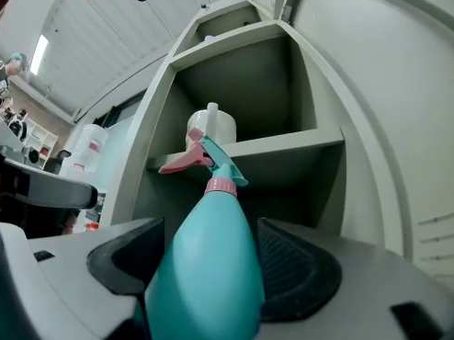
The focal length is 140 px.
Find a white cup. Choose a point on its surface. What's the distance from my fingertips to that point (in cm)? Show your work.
Where the fingertips would meet: pixel (201, 216), depth ≈ 10.7 cm
White cup: pixel (213, 122), depth ≈ 19.5 cm
Ahead = object depth − fingertip depth = 19.5 − 10.7 = 8.8 cm
Right of the fingertips ≈ 1.3 cm
Down from the fingertips ≈ -9.4 cm
Distance = √(ahead² + right² + down²) = √(8.8² + 1.3² + (-9.4)²) = 12.9 cm
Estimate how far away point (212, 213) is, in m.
0.086
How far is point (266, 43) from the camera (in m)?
0.238
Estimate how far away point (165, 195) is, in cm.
25.4
